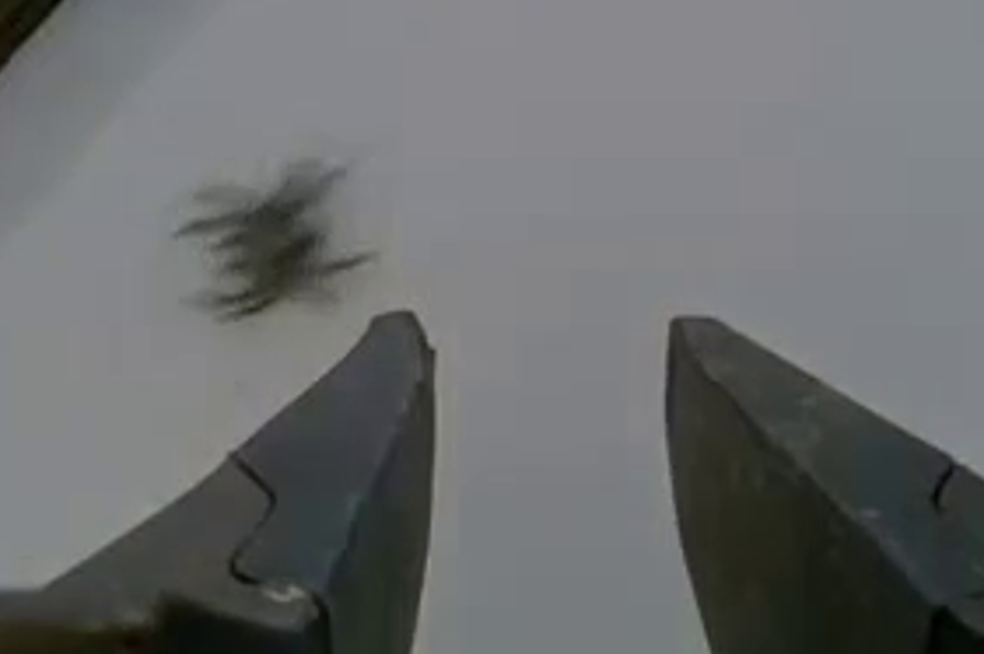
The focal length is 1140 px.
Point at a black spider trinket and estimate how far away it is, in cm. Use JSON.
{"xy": [271, 246], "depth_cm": 21.6}
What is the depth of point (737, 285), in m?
0.204
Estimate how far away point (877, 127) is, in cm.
20.8
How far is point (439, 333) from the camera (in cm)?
20.8
